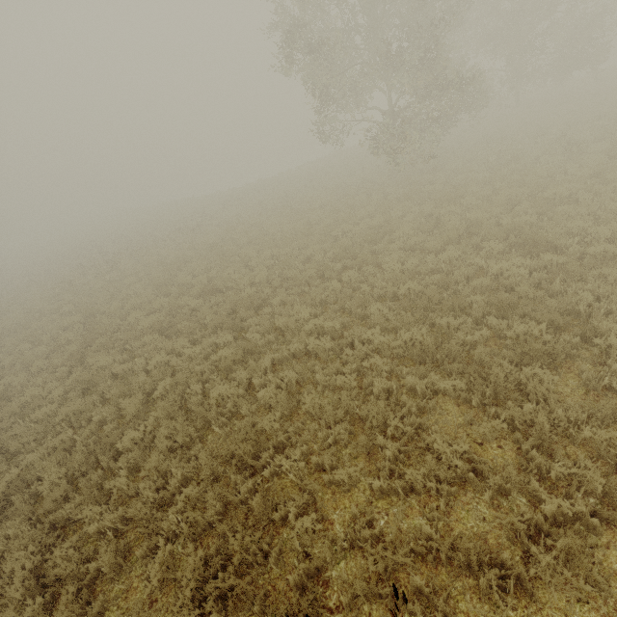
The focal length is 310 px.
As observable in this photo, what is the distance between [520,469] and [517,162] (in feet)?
48.3

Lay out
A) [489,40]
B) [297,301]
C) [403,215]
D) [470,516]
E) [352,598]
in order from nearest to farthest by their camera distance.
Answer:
[352,598] → [470,516] → [297,301] → [403,215] → [489,40]

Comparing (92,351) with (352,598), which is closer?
(352,598)

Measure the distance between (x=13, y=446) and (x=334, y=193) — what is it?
17.8m

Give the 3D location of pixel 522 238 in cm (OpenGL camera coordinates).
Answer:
(575, 188, -830)

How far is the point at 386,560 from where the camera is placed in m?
3.36

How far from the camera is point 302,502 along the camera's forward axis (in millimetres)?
4500

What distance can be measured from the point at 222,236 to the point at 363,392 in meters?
15.5

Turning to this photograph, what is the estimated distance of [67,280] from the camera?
65.8 ft

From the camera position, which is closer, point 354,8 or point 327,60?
point 327,60

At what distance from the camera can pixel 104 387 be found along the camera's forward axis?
8672mm

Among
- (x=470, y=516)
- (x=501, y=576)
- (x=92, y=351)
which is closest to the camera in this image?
(x=501, y=576)

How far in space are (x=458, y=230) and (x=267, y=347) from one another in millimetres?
7115

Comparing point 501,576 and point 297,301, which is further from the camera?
point 297,301

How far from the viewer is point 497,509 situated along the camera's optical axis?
13.1 ft

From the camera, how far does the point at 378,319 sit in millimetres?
7520

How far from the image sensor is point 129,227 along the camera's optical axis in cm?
3362

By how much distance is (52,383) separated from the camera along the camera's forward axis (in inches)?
378

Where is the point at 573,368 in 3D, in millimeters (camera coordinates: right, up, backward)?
(4591, -1045, -5352)

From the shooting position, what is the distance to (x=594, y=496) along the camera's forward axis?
151 inches

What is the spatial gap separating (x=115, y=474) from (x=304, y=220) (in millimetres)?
12918
